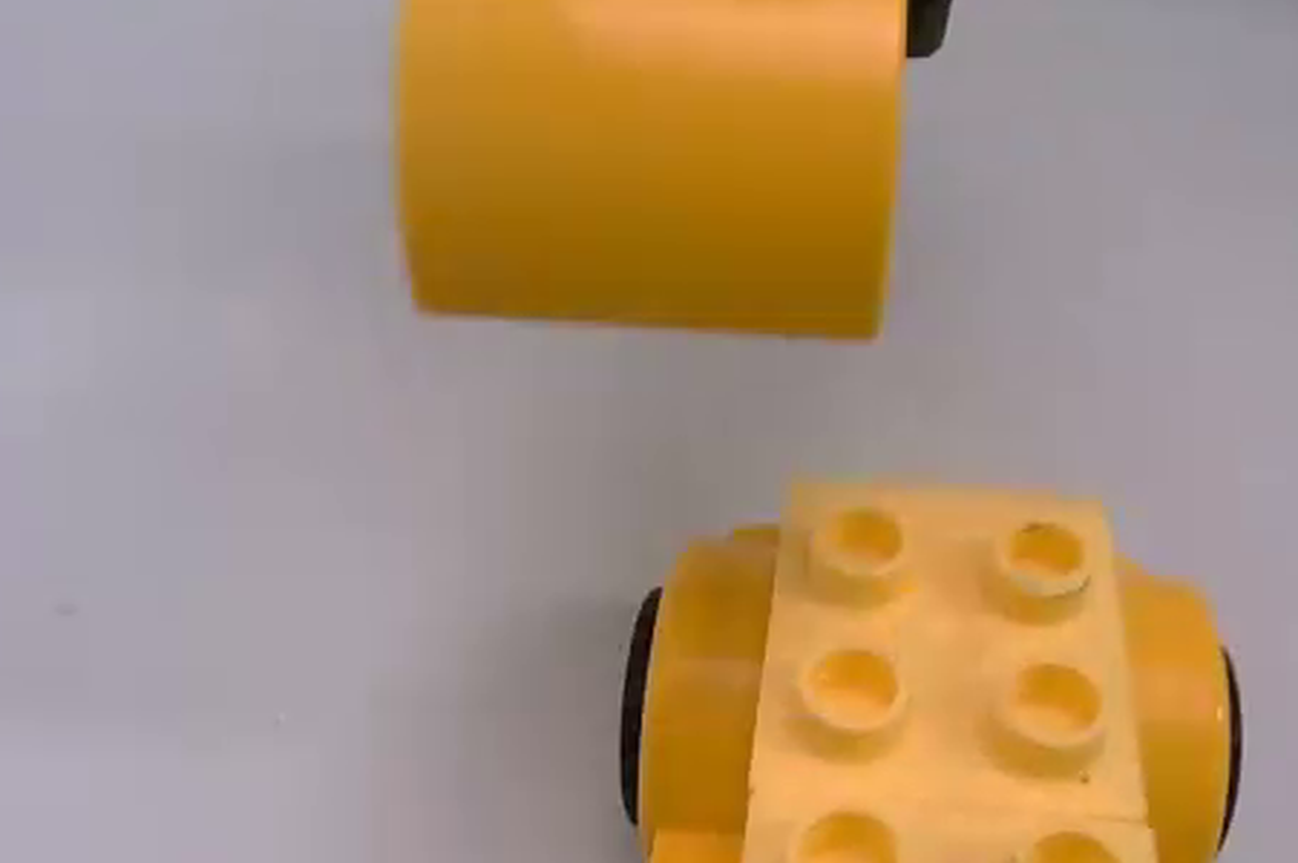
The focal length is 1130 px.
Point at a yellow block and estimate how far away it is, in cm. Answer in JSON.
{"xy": [649, 73], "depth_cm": 7.5}
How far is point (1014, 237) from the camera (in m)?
0.22
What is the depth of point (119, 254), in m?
0.21
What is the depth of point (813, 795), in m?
0.09
